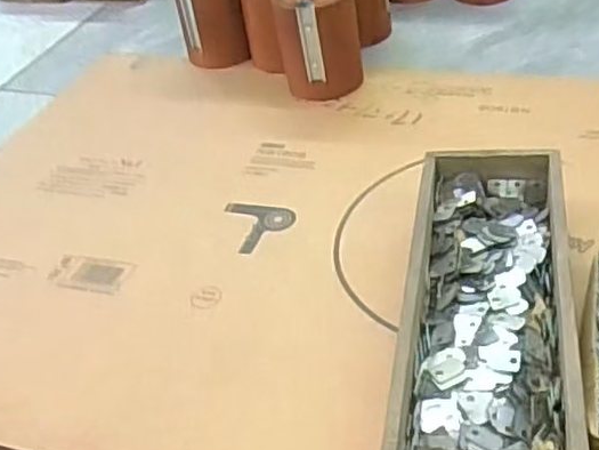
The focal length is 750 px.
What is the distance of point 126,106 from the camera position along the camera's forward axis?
81.0cm

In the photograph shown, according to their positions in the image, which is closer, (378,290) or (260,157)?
(378,290)

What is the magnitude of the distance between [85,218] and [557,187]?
0.392 m

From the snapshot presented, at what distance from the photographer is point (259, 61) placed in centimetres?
82.5

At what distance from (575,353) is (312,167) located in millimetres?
336

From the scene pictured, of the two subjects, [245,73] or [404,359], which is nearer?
[404,359]

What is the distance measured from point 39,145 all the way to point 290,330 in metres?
0.377

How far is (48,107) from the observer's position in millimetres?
840

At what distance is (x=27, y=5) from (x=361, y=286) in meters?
0.747

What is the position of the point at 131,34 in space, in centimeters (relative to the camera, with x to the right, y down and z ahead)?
(-20.1, -23.0, 94.6)

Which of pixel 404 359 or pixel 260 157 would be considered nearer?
pixel 404 359

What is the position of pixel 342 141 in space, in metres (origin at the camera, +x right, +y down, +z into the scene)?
(0.041, -0.078, 0.698)

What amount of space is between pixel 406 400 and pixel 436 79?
1.454ft

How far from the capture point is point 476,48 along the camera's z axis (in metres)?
0.794

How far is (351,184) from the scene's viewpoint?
0.645 m

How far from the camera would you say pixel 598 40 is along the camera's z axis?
2.517ft

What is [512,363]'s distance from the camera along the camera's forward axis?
436 mm

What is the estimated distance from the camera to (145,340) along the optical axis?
54.1cm

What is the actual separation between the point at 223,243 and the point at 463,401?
0.257 m

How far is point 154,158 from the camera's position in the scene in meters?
0.727

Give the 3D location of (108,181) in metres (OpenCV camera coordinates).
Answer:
(-0.170, -0.039, 0.703)

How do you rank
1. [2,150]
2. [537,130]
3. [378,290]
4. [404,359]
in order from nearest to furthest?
[404,359], [378,290], [537,130], [2,150]

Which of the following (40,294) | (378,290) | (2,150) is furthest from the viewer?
(2,150)
